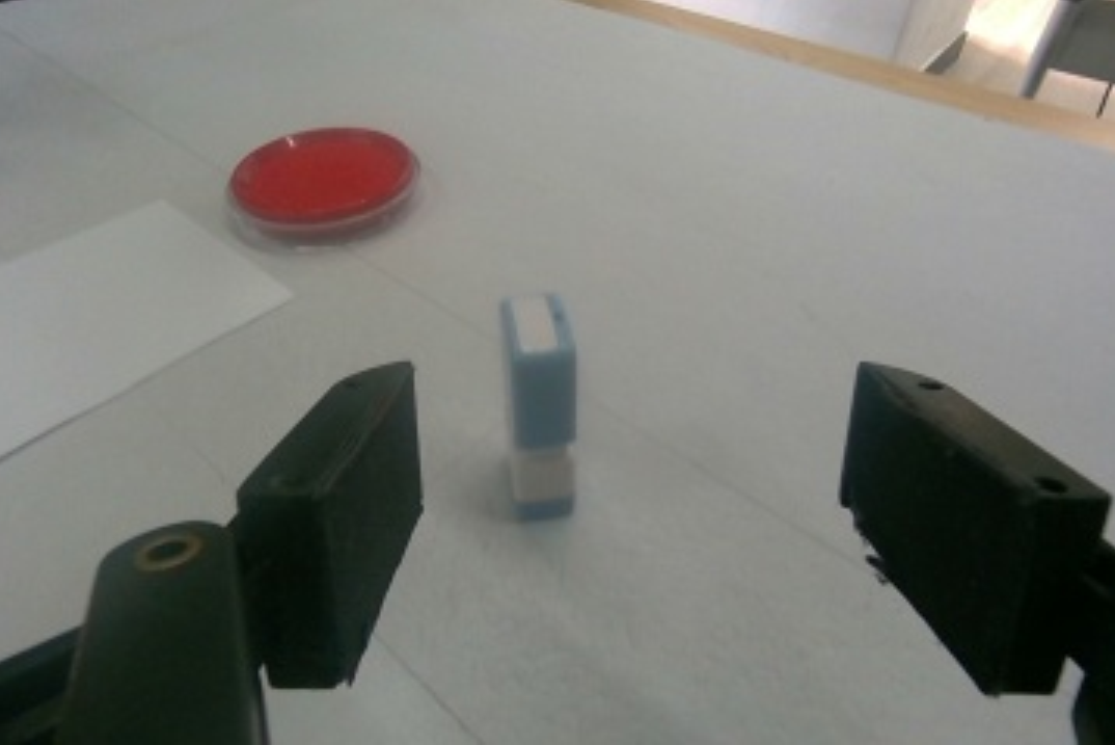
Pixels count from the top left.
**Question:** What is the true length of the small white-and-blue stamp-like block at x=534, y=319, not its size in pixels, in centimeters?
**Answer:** about 3.5cm

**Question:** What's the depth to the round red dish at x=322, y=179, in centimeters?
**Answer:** about 28.7cm

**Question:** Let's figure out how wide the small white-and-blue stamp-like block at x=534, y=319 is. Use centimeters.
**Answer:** about 1.5cm

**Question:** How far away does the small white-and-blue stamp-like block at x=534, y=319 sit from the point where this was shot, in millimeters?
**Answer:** about 151mm

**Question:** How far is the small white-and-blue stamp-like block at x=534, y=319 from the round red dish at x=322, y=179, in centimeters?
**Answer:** about 18.1cm

